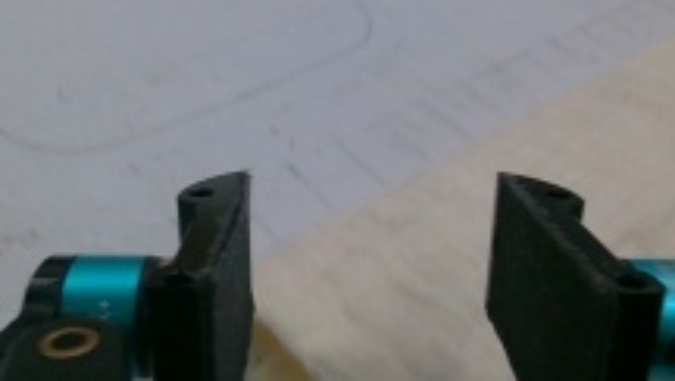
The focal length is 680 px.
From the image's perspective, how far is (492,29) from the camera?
0.276 meters

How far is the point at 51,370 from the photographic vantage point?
2.41 inches

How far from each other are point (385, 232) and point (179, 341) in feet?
0.275

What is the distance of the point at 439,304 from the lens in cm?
12.6

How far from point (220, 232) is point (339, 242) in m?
0.066

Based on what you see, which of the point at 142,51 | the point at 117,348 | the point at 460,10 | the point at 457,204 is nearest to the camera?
the point at 117,348

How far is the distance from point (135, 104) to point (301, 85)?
0.180ft

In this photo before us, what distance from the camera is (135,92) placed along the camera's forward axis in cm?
21.0

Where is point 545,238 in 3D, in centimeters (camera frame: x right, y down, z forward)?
(2.6, 0.6, 8.6)

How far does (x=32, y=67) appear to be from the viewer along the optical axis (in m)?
0.209

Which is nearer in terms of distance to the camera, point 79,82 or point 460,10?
point 79,82

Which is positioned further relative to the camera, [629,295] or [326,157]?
[326,157]

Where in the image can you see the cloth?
(582,182)

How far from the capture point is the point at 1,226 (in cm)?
16.6

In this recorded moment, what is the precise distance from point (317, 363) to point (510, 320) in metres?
0.040

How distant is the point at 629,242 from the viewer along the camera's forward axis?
164 mm

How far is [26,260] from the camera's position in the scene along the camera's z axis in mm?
160

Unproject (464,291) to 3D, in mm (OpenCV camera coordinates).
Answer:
(24, 20, 133)
